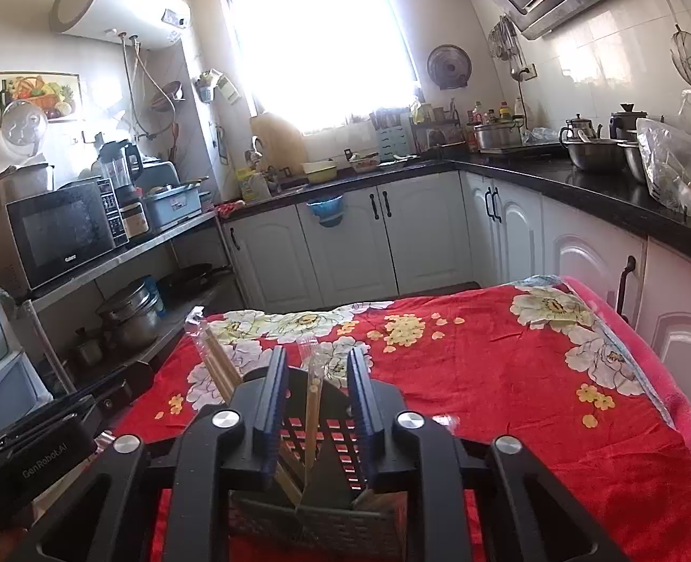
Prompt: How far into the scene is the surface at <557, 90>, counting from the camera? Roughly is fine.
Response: 43in

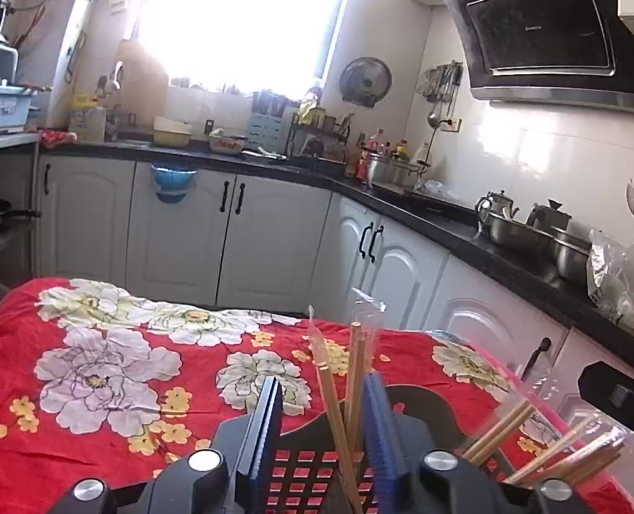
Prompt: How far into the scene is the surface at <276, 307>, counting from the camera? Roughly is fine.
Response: 69in

